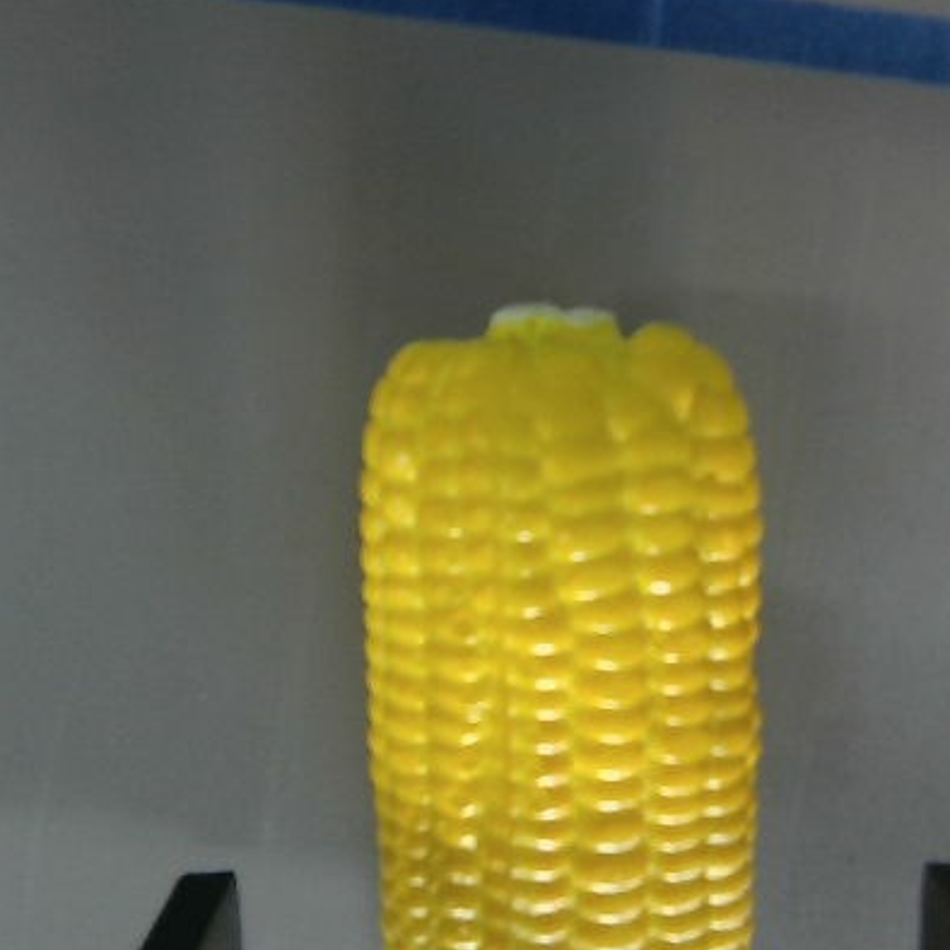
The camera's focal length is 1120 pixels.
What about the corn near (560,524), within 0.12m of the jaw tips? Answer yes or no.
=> yes
